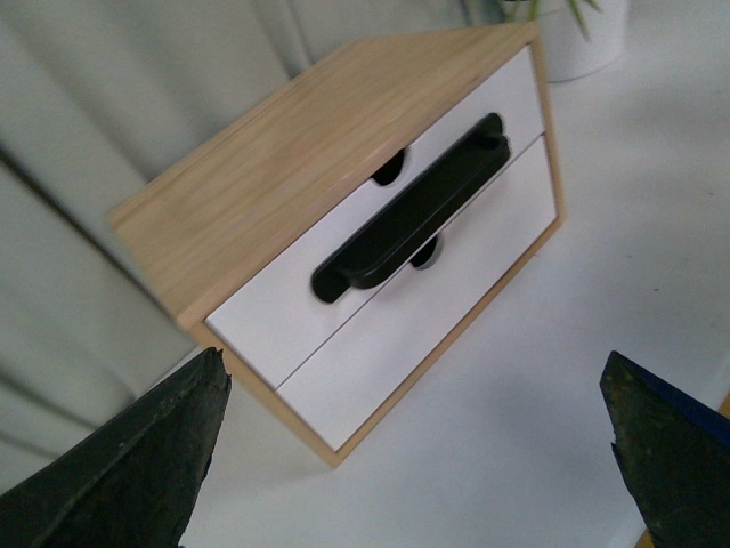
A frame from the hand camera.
How big is the handle along its longest side? close to 17.9 cm
